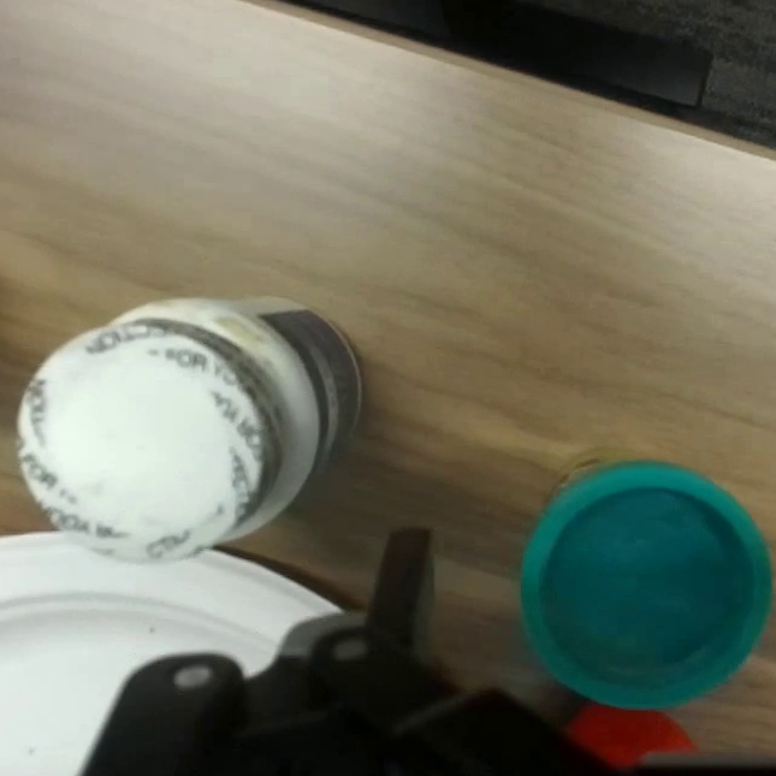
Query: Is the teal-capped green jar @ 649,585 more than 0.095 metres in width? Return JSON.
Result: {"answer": false}
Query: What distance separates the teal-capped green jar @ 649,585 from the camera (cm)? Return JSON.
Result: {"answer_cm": 18.2}
